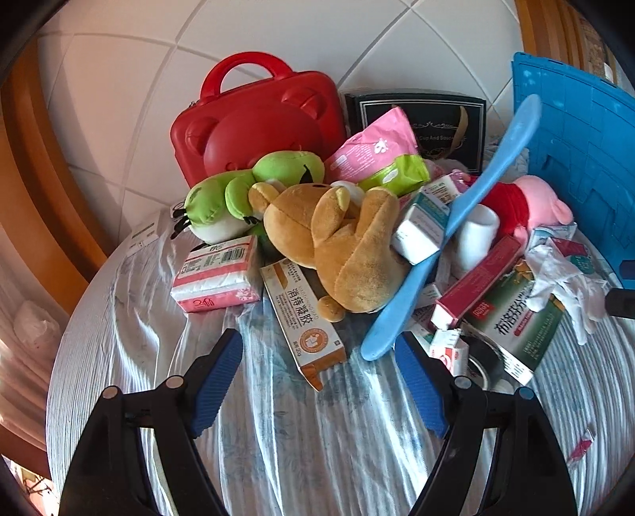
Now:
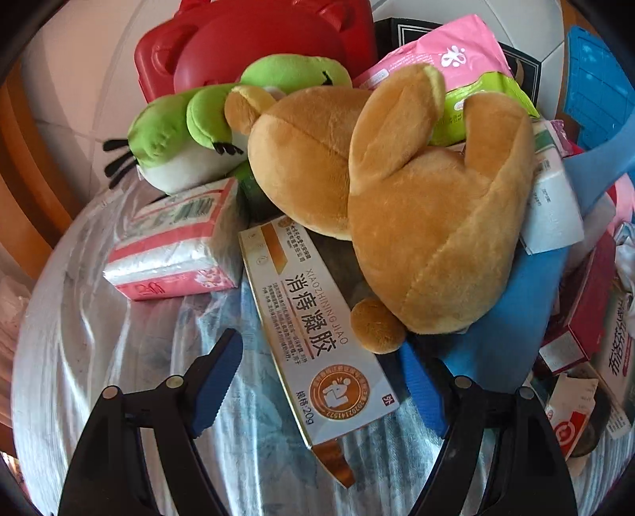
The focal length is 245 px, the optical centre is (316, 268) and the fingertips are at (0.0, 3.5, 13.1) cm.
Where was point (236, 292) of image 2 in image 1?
[260, 302]
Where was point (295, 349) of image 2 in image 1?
[292, 323]
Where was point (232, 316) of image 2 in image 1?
[258, 315]
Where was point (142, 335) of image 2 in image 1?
[200, 330]
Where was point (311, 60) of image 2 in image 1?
[296, 157]
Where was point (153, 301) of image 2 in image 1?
[204, 312]
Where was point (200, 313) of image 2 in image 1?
[238, 315]
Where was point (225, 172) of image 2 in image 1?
[246, 230]
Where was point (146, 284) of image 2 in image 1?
[202, 300]
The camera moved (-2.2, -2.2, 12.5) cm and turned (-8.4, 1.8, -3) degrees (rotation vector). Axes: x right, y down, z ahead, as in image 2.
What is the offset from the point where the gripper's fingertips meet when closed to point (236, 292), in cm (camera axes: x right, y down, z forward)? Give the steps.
In image 1: (260, 302)
Lens distortion: small
With the camera's turn undone = (260, 302) rotated by (8.4, -1.8, 3) degrees = (252, 263)
Parallax in y = 263 - 292 = -29 px
Pixels from centre = 263 - 268 = -5 px
Depth = (focal length * move down - pixels from centre * move ahead) / parallax = (245 * (-2.2) - (-5) * 12.5) / (-29) = (-539 - (-62.5)) / (-29) = -476.5 / (-29) = 16.4 cm
Right of the camera ≈ -5.6 cm
Down from the camera ≈ 1.6 cm
Offset = (right, down, depth) - fingertips = (-5.6, 1.6, 16.4) - (0.0, 3.5, 13.1) = (-5.6, -1.9, 3.3) cm
Between the fingers? no
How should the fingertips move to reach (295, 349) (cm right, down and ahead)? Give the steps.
In image 1: (292, 323)
Lens distortion: small
With the camera's turn undone = (292, 323) rotated by (8.4, -1.8, 3) degrees = (283, 285)
Parallax in y = 285 - 349 = -64 px
Pixels from centre = 285 - 268 = 17 px
Depth = (focal length * move down - pixels from centre * move ahead) / parallax = (245 * (-2.2) - 17 * 12.5) / (-64) = (-539 - 212.5) / (-64) = -751.5 / (-64) = 11.7 cm
Right of the camera = (x - centre x) * depth / focal length = (295 - 316) * 11.7 / 245 = -1.0 cm
Down from the camera = (y - centre y) * depth / focal length = (349 - 268) * 11.7 / 245 = 3.9 cm
Offset = (right, down, depth) - fingertips = (-1.0, 3.9, 11.7) - (0.0, 3.5, 13.1) = (-1.0, 0.4, -1.4) cm
Between the fingers? yes
